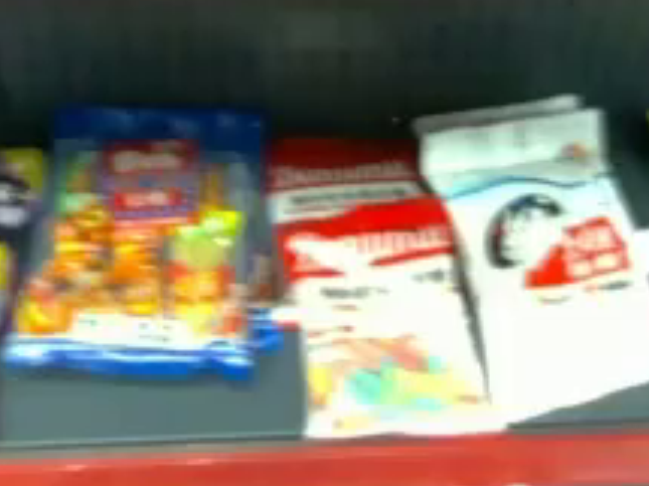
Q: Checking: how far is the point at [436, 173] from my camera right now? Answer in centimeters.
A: 72.1
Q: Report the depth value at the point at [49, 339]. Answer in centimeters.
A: 64.3
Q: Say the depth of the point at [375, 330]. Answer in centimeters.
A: 66.0
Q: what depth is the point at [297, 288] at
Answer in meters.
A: 0.675
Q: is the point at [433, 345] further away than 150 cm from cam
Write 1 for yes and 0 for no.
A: 0
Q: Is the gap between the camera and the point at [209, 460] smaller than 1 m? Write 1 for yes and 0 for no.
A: 1
